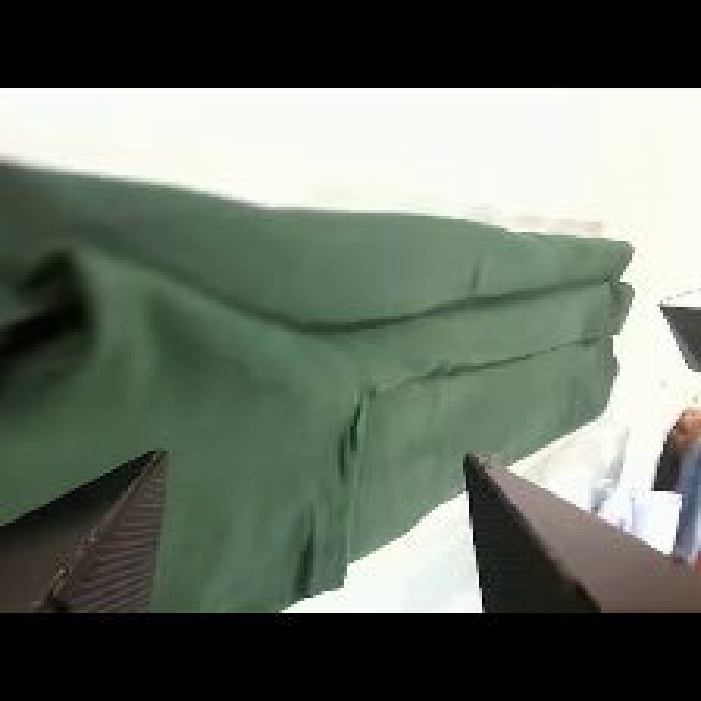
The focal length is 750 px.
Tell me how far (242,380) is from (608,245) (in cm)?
43.1

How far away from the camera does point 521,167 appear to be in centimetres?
44.9

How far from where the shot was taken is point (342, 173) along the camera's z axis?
0.31 metres

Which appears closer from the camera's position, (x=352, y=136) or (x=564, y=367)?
(x=352, y=136)

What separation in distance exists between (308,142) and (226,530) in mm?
156

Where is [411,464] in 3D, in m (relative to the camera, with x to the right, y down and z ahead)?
(0.048, 0.057, 0.423)

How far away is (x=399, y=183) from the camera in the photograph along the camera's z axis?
0.35m

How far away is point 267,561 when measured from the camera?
1.083 feet

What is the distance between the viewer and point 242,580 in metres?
0.32

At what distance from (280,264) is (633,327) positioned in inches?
22.07

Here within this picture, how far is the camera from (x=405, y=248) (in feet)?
1.19

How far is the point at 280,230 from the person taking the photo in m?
0.28

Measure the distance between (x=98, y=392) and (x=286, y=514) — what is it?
128 mm

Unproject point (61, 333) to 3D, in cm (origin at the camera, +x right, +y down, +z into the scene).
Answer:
(-7.7, -0.8, 21.7)

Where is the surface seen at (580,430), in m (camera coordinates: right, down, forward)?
(0.231, 0.062, 0.685)

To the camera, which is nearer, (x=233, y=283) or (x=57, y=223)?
(x=57, y=223)

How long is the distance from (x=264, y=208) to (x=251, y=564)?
0.493ft

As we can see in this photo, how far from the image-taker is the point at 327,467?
0.35 metres

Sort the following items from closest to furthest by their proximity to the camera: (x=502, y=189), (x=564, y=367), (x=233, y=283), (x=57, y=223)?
(x=57, y=223) → (x=233, y=283) → (x=502, y=189) → (x=564, y=367)

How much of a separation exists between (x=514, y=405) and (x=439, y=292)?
6.64 inches

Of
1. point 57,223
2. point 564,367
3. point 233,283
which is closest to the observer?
point 57,223

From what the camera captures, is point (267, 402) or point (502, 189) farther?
point (502, 189)

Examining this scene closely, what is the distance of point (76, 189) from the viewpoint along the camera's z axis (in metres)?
0.21
